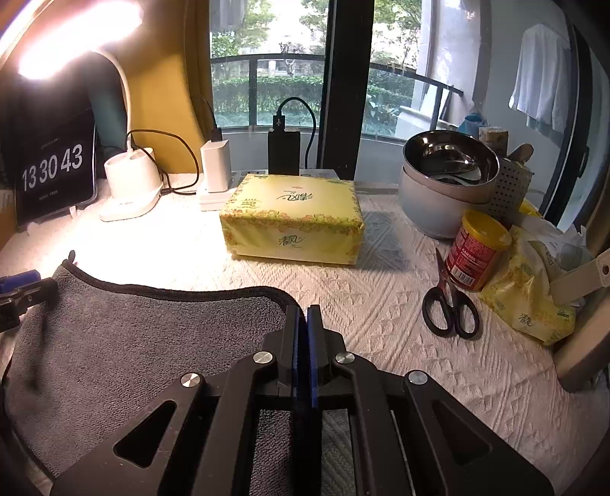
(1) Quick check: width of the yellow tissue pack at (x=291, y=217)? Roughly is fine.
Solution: Around 12 cm
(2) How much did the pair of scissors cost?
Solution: I can't tell from the photo.
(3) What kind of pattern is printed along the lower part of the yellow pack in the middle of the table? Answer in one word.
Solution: Floral
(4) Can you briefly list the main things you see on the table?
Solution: Grey towel, yellow tissue pack, scissors, red can, metal bowl, digital clock, lamp
